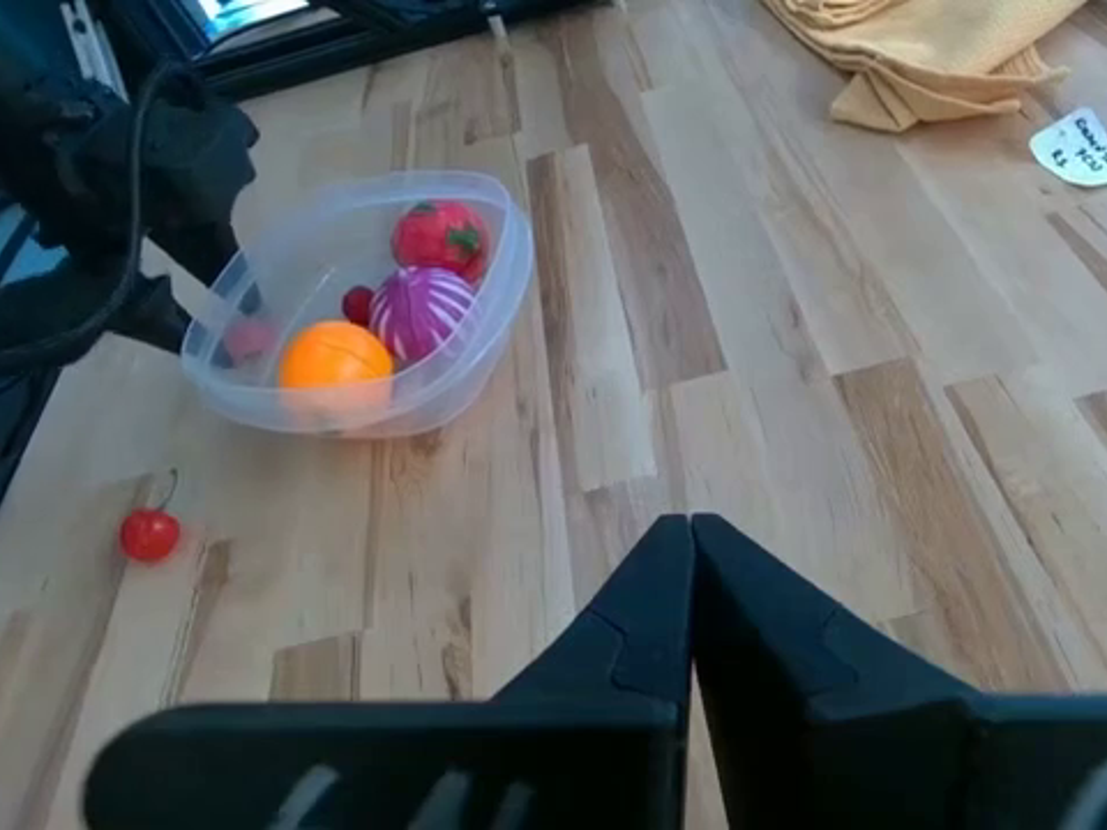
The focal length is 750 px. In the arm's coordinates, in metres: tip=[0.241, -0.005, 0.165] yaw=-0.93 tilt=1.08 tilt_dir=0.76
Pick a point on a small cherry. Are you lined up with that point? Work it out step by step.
Small cherry: pixel (153, 529)
Where the gripper would land if lowered straight down: (773, 823)
Gap right in the picture: about -0.275 m
Gap up in the picture: about 0.131 m
Picture right, in the arm's axes = (cos(yaw), sin(yaw)) = (cos(-0.93), sin(-0.93)) = (0.598, -0.802)
Picture up, in the arm's axes = (-sin(yaw), cos(yaw)) = (0.802, 0.598)
Move = gap right * picture right + gap up * picture up = -0.275 * (0.598, -0.802) + 0.131 * (0.802, 0.598) = (-0.059, 0.299) m
Target = tip + move = (0.241, -0.005) + (-0.059, 0.299) = (0.182, 0.294) m
Distance to move = sqrt((-0.059)^2 + 0.299^2) = 0.305 m
Lined up (within 0.02 m)? 0.305 >= 0.02, so no
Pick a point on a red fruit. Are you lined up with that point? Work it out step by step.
Red fruit: pixel (439, 238)
Where the gripper would land if lowered straight down: (773, 823)
Gap right in the picture: about -0.139 m
Gap up in the picture: about 0.273 m
Picture right, in the arm's axes = (cos(yaw), sin(yaw)) = (cos(-0.93), sin(-0.93)) = (0.598, -0.802)
Picture up, in the arm's axes = (-sin(yaw), cos(yaw)) = (0.802, 0.598)
Move = gap right * picture right + gap up * picture up = -0.139 * (0.598, -0.802) + 0.273 * (0.802, 0.598) = (0.136, 0.275) m
Target = tip + move = (0.241, -0.005) + (0.136, 0.275) = (0.377, 0.270) m
Distance to move = sqrt(0.136^2 + 0.275^2) = 0.307 m
Lined up (within 0.02 m)? 0.307 >= 0.02, so no
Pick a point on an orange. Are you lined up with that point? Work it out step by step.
Orange: pixel (337, 356)
Where the gripper would land if lowered straight down: (773, 823)
Gap right in the picture: about -0.171 m
Gap up in the picture: about 0.186 m
Picture right, in the arm's axes = (cos(yaw), sin(yaw)) = (cos(-0.93), sin(-0.93)) = (0.598, -0.802)
Picture up, in the arm's axes = (-sin(yaw), cos(yaw)) = (0.802, 0.598)
Move = gap right * picture right + gap up * picture up = -0.171 * (0.598, -0.802) + 0.186 * (0.802, 0.598) = (0.047, 0.248) m
Target = tip + move = (0.241, -0.005) + (0.047, 0.248) = (0.288, 0.243) m
Distance to move = sqrt(0.047^2 + 0.248^2) = 0.252 m
Lined up (within 0.02 m)? 0.252 >= 0.02, so no
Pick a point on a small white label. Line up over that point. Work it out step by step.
Small white label: pixel (1075, 148)
Where the gripper would land if lowered straight down: (773, 823)
Gap right in the picture: about 0.207 m
Gap up in the picture: about 0.326 m
Picture right, in the arm's axes = (cos(yaw), sin(yaw)) = (cos(-0.93), sin(-0.93)) = (0.598, -0.802)
Picture up, in the arm's axes = (-sin(yaw), cos(yaw)) = (0.802, 0.598)
Move = gap right * picture right + gap up * picture up = 0.207 * (0.598, -0.802) + 0.326 * (0.802, 0.598) = (0.385, 0.029) m
Target = tip + move = (0.241, -0.005) + (0.385, 0.029) = (0.626, 0.024) m
Distance to move = sqrt(0.385^2 + 0.029^2) = 0.386 m
Lined up before the move (within 0.02 m)? 0.386 >= 0.02, so no
